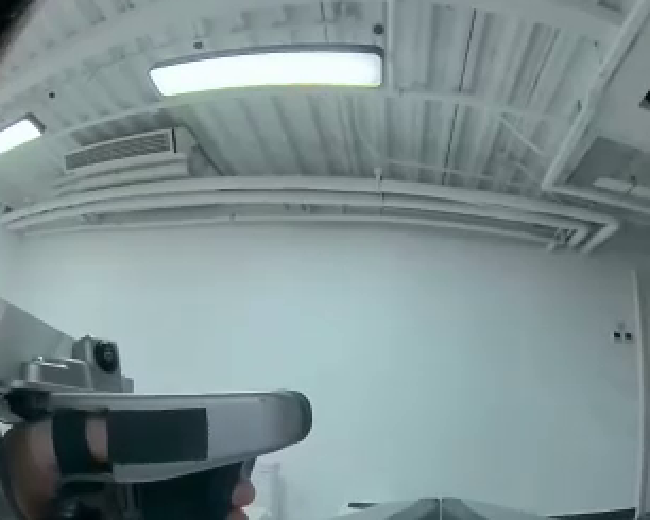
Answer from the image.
Q1. Roughly how far is pixel [634, 226] from pixel [474, 274] in the actual scene, in feet? No need to be exact.
A1. ~5 feet.

Q2. what is distance of pixel [474, 274] to the camera
In feet, please. No need to be exact.
A2. ~7 feet.

Q3. Estimate how far from the lens pixel [228, 115] is. In feet, please. No need to be exact.
A3. ~7 feet.

Q4. Who's closer to the camera, pixel [636, 448] or pixel [634, 226]?
A4. Pixel [636, 448].

Q5. Taking depth into account, what's the distance between pixel [345, 308] and pixel [636, 448], in feet? No need to be exact.
A5. ~8 feet.

Q6. farther from camera: pixel [640, 117] or pixel [345, 308]?
A6. Pixel [345, 308].

Q7. Find the distance between pixel [281, 372] and the camera. In feet, please. No need to be exact.
A7. ~7 feet.

